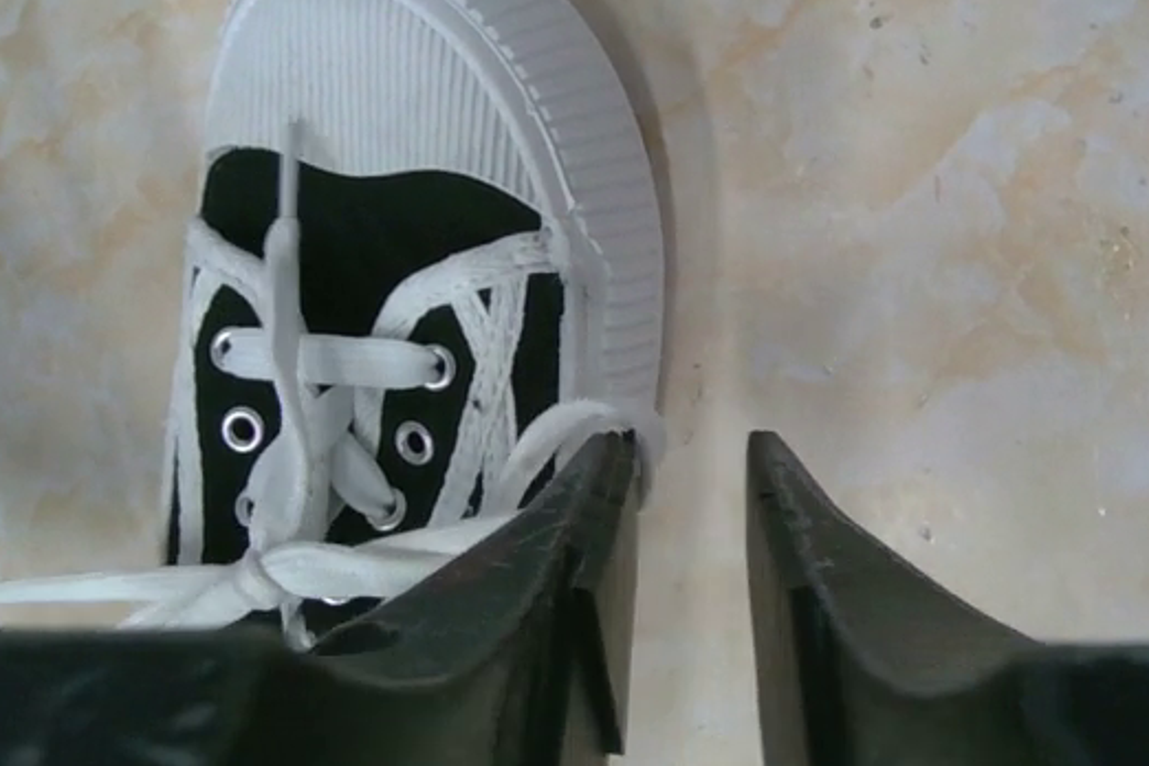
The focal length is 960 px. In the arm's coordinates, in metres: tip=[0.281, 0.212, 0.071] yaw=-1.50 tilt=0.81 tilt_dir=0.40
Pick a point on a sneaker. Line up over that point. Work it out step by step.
Sneaker: pixel (428, 252)
Going straight down, the gripper lands at: (777, 385)
Offset right in the image: about -0.056 m
Offset up in the image: about 0.029 m
Image right, in the arm's axes = (cos(yaw), sin(yaw)) = (cos(-1.50), sin(-1.50)) = (0.071, -0.997)
Image up, in the arm's axes = (-sin(yaw), cos(yaw)) = (0.997, 0.071)
Move = offset right * image right + offset up * image up = -0.056 * (0.071, -0.997) + 0.029 * (0.997, 0.071) = (0.025, 0.058) m
New position = tip + move = (0.281, 0.212) + (0.025, 0.058) = (0.306, 0.270) m
Distance to move = sqrt(0.025^2 + 0.058^2) = 0.063 m
Already lined up (within 0.02 m)? 0.063 >= 0.02, so no
